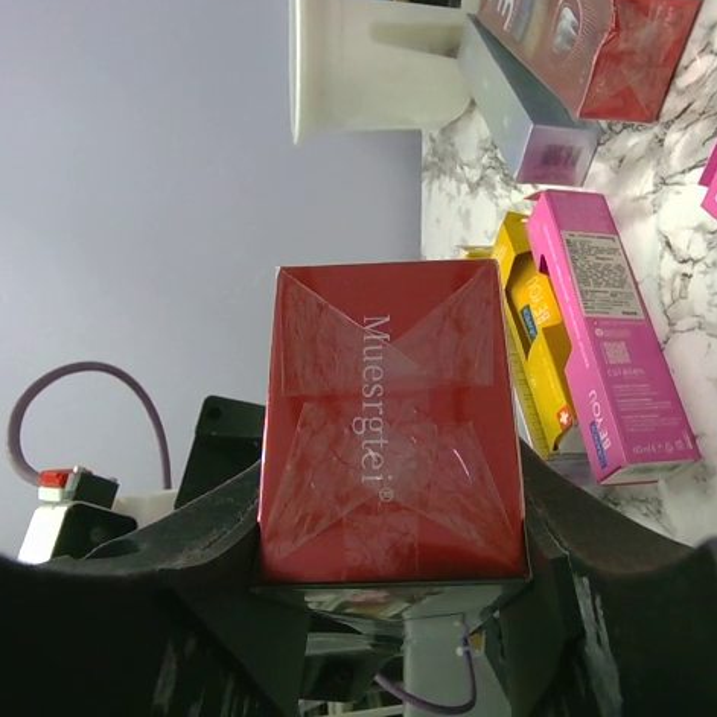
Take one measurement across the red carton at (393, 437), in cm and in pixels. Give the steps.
Real span ≈ 4.0 cm
Endpoints: (265, 444), (514, 432)
Span in pixels = √((514 − 265)² + (444 − 432)²) = 249 px
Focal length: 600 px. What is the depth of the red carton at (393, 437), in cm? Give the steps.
Depth = focal length × real span / span in pixels = 600 × 4.0 / 249 = 9.6 cm
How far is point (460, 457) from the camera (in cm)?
9.5
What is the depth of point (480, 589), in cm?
9.2
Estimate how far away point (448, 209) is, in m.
0.649
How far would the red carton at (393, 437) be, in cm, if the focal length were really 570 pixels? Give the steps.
Depth = focal length × real span / span in pixels = 570 × 4.0 / 249 = 9.2 cm
